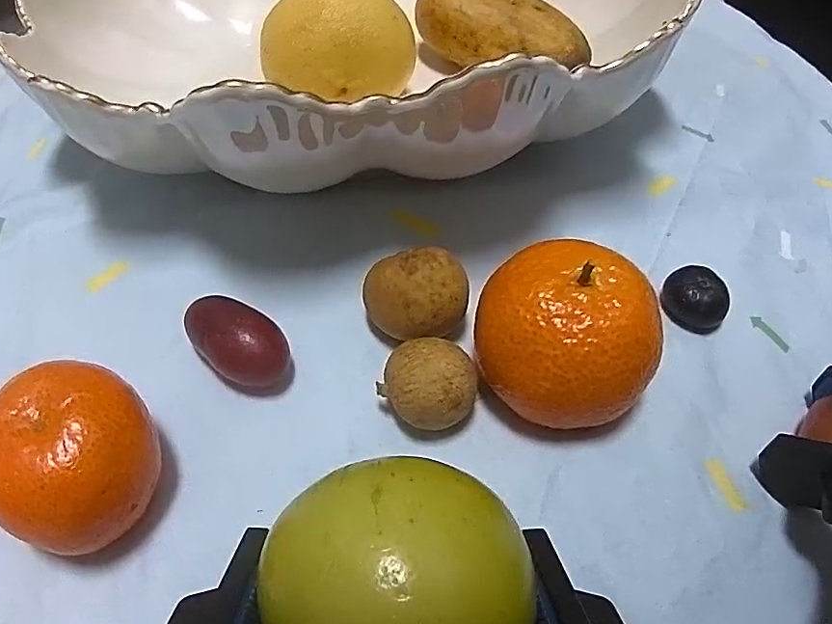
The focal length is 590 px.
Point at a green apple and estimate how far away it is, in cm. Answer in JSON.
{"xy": [392, 579], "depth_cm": 8.1}
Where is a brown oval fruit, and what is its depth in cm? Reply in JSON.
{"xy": [232, 335], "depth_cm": 14.5}
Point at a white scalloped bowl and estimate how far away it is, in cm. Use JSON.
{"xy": [141, 56], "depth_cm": 22.4}
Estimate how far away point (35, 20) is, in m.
0.174
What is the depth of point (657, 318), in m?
0.131
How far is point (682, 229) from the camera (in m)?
0.184
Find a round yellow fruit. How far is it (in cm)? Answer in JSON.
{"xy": [339, 39], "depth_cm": 16.2}
